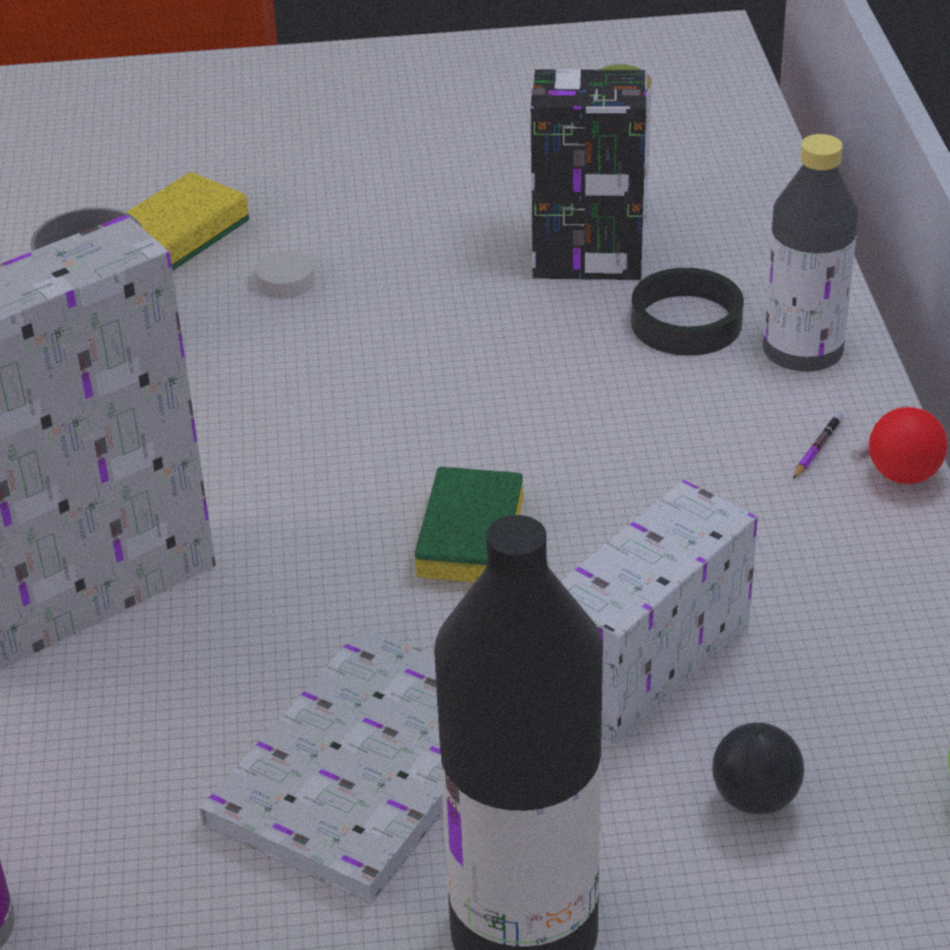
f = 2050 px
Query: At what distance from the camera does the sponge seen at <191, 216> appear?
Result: 1.77 m
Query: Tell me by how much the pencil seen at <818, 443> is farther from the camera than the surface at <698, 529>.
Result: 0.21 m
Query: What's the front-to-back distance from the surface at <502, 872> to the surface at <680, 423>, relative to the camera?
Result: 0.46 m
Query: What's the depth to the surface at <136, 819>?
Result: 1.29 m
